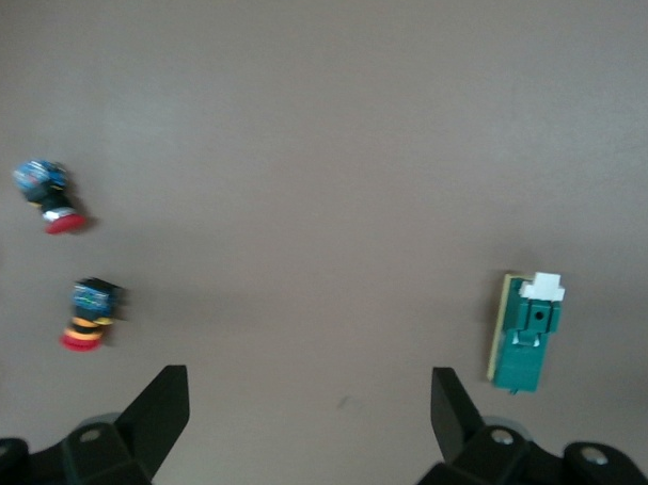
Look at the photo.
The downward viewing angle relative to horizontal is 81°.
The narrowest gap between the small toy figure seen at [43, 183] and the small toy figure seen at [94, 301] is 0.054 m.
